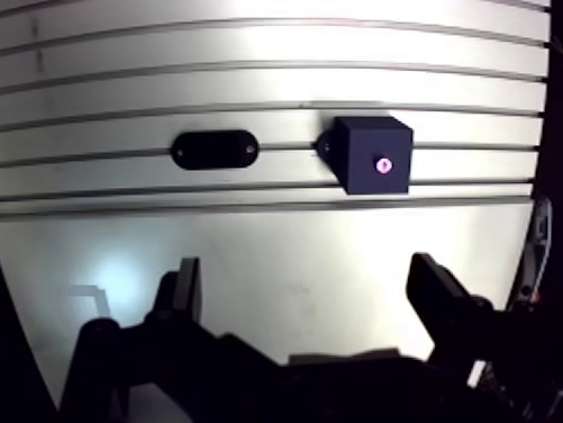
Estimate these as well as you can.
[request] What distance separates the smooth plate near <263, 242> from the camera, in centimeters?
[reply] Around 56.1 cm.
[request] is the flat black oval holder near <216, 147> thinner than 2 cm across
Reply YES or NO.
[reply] NO.
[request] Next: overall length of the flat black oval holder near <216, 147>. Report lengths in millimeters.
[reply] Around 106 mm.
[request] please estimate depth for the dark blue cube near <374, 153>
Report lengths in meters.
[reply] Around 0.442 m.
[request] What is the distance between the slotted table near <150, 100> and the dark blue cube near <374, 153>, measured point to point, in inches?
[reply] Around 10.4 in.
